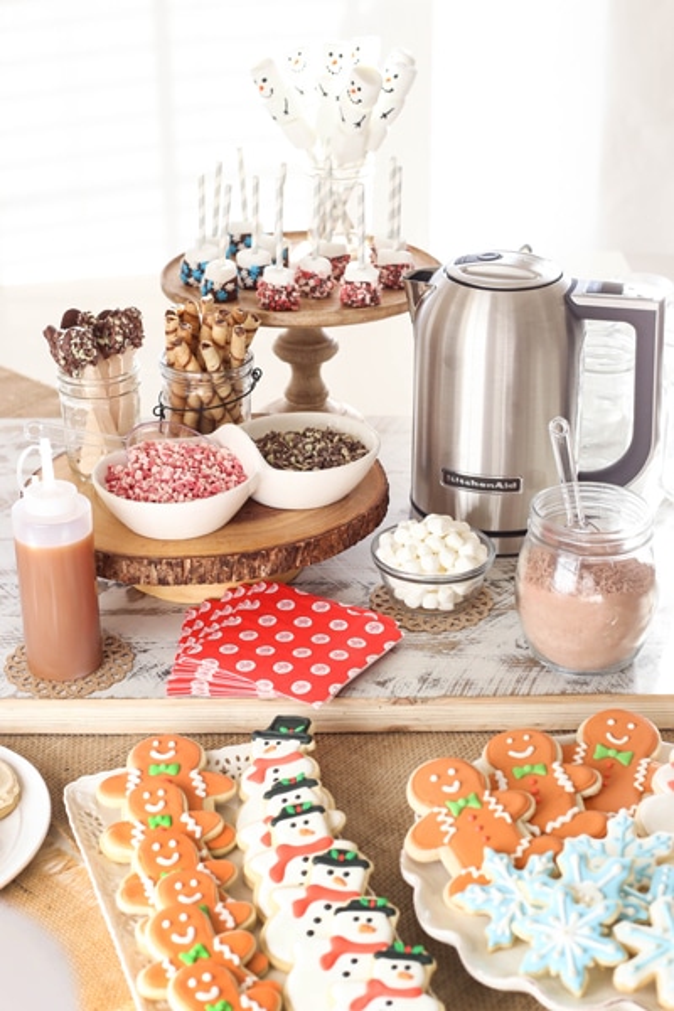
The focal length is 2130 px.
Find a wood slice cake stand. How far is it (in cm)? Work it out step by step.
Location: (233, 545)
Edges: (98, 561), (385, 514)
Size in the image = sqrt((385 - 98)**2 + (561 - 514)**2) = 291 px
Actual size ~ 23.5 cm
Distance from the camera = focal length * actual size / size in the image = 2130 * 23.5 / 291 = 172.0 cm
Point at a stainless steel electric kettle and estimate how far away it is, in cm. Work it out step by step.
Location: (513, 385)
Edges: (462, 516), (556, 267)
Size in the image = sqrt((556 - 462)**2 + (516 - 267)**2) = 266 px
Actual size ~ 22.4 cm
Distance from the camera = focal length * actual size / size in the image = 2130 * 22.4 / 266 = 179.4 cm
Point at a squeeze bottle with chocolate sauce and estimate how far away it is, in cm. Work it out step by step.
Location: (56, 575)
Edges: (41, 438), (68, 679)
Size in the image = sqrt((68 - 41)**2 + (679 - 438)**2) = 243 px
Actual size ~ 18.6 cm
Distance from the camera = focal length * actual size / size in the image = 2130 * 18.6 / 243 = 163.0 cm
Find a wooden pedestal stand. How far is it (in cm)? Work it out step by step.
Location: (304, 331)
Edges: (162, 290), (405, 310)
Size in the image = sqrt((405 - 162)**2 + (310 - 290)**2) = 244 px
Actual size ~ 24.6 cm
Distance from the camera = focal length * actual size / size in the image = 2130 * 24.6 / 244 = 214.7 cm
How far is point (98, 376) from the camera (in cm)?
180.4
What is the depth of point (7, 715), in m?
1.63
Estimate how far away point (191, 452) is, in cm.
175.5
